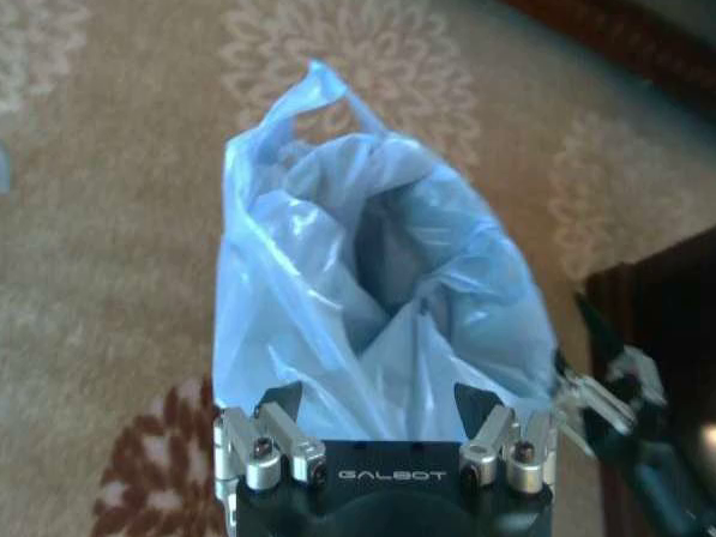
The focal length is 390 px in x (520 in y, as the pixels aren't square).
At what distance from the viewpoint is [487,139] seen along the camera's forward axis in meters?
0.704

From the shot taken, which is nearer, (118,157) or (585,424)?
(585,424)

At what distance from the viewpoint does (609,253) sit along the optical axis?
0.729 metres

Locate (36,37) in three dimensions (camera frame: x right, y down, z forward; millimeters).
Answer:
(-405, -218, 491)

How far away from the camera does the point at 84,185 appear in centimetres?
46.5

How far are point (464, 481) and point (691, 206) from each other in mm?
1024

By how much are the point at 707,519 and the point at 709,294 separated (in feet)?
0.986

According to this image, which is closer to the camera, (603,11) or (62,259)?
(62,259)

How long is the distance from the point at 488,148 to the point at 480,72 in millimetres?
125

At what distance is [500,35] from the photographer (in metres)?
0.785

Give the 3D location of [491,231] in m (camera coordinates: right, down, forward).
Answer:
(0.107, -0.022, 0.313)

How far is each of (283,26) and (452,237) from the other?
17.66 inches

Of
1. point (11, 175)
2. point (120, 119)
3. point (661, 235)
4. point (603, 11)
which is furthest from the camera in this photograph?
point (661, 235)

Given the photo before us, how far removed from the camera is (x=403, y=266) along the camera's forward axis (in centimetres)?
34.8

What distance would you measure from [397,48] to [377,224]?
43.6cm

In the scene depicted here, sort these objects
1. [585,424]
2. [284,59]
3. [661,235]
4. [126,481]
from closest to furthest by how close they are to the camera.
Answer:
[585,424]
[126,481]
[284,59]
[661,235]

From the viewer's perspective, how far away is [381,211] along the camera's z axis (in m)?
0.339

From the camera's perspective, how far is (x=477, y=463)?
12.2cm

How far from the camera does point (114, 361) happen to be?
430 mm

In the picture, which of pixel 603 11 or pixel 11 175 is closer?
pixel 11 175

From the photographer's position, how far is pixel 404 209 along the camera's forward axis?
1.092 ft

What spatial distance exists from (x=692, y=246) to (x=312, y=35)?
2.036 feet

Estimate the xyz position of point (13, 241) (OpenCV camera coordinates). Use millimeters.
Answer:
(-378, -22, 427)
